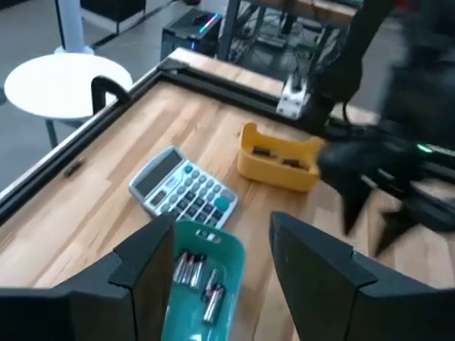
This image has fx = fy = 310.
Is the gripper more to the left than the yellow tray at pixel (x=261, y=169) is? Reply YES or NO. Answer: YES.
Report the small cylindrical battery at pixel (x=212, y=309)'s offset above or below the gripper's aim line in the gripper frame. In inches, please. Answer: Down: 8.9 in.
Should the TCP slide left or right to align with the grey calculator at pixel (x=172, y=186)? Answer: Left.
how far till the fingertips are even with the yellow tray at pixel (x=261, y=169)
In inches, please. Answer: 15.6 in.
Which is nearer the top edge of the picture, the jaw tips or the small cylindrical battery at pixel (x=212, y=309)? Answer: The jaw tips.
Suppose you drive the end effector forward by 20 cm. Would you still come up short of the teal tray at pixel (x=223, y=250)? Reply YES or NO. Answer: YES.
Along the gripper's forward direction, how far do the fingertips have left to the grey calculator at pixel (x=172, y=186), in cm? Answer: 34.7 cm.
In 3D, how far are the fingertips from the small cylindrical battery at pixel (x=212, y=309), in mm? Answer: 300 mm.
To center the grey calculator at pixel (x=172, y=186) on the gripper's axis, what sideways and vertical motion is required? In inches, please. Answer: Left: 2.1 in, down: 5.0 in.
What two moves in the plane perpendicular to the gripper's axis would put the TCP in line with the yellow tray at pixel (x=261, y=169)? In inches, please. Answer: Right: 3.6 in, down: 4.5 in.
